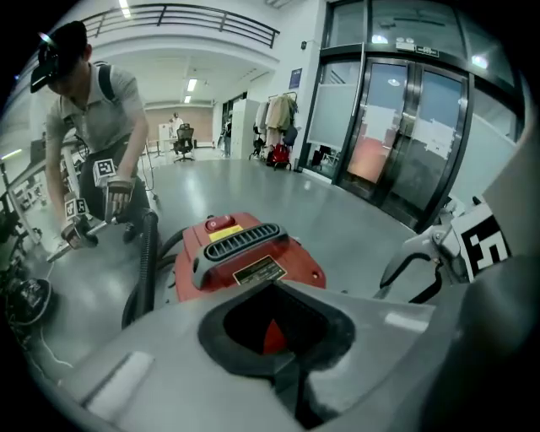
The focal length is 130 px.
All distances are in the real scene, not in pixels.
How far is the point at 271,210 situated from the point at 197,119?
7384mm

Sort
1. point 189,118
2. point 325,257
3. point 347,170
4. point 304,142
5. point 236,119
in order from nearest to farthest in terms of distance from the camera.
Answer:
point 325,257
point 347,170
point 304,142
point 236,119
point 189,118

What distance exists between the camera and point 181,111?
443.7 centimetres

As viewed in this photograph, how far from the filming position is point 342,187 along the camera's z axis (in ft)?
6.710

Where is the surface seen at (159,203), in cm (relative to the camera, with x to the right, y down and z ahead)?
(-109.9, -12.6, 101.7)

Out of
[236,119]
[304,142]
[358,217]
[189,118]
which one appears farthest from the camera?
[189,118]

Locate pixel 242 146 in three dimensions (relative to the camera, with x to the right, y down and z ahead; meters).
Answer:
(-0.759, -1.871, 3.087)

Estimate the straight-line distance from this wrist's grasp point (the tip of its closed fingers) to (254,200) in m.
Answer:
1.174

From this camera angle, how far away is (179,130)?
8.092ft

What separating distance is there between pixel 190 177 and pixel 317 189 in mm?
1881

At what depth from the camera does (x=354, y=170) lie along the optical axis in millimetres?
1802

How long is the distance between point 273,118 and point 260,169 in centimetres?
95.1

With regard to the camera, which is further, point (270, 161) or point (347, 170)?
point (270, 161)

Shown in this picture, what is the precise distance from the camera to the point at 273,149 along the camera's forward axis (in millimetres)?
2318

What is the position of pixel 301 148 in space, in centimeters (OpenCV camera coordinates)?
(63.0, -139.8, 240.3)

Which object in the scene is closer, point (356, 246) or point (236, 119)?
point (356, 246)

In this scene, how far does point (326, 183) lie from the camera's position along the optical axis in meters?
2.165

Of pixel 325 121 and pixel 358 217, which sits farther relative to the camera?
pixel 325 121

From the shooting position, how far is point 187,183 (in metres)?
1.448

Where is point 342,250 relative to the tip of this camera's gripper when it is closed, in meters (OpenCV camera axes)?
(0.479, 0.178, 0.681)

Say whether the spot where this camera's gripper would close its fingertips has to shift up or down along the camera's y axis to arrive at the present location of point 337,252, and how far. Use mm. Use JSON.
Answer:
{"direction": "down", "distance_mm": 187}

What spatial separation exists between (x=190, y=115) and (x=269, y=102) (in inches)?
224.26

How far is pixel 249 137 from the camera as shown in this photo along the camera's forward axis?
3036 mm

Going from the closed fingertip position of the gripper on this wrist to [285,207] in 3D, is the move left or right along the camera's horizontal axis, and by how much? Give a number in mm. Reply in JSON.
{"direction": "right", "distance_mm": 128}

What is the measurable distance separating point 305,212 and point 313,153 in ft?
6.140

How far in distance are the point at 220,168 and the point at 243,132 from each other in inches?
60.34

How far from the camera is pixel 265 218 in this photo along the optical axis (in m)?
1.010
